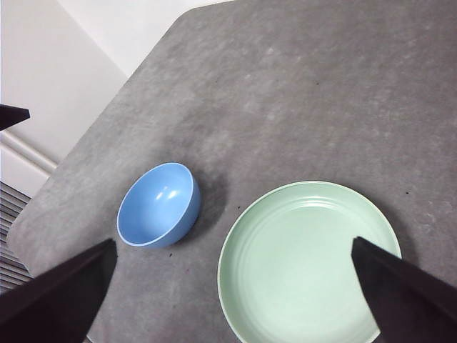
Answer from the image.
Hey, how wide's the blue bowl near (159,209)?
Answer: 5.1 inches
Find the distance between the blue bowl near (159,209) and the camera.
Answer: 20.5 inches
